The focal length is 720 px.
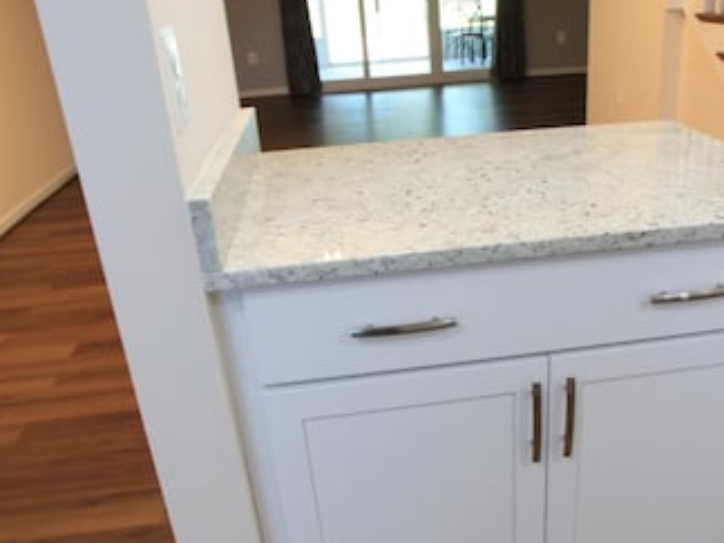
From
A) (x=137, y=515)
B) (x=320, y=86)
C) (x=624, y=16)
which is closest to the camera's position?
(x=137, y=515)

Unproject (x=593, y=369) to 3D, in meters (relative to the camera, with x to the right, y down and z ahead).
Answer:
(0.36, 0.15, 1.10)

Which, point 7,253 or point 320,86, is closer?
point 7,253

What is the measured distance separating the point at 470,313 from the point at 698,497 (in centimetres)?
59

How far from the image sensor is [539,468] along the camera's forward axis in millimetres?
1166

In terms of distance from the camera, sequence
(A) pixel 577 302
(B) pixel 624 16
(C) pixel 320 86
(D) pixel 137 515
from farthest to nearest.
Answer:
1. (C) pixel 320 86
2. (B) pixel 624 16
3. (D) pixel 137 515
4. (A) pixel 577 302

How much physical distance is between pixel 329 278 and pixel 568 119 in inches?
221

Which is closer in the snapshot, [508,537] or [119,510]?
[508,537]

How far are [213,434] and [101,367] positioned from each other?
175 centimetres

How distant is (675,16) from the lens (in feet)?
11.5

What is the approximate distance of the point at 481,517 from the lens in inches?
47.4

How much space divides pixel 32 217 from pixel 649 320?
14.6 ft

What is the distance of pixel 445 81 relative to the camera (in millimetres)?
8773

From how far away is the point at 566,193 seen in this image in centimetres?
118

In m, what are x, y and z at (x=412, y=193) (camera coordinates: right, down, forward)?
(0.09, -0.13, 1.25)

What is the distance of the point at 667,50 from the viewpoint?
356 centimetres

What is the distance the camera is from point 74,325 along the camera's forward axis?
10.1 feet

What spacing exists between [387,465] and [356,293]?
0.31m

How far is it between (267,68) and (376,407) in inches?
314

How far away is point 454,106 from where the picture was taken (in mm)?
7234

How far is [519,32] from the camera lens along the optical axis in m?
8.37

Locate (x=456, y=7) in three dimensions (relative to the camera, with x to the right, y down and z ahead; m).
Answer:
(1.16, -3.14, 8.68)

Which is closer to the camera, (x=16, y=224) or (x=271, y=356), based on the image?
(x=271, y=356)
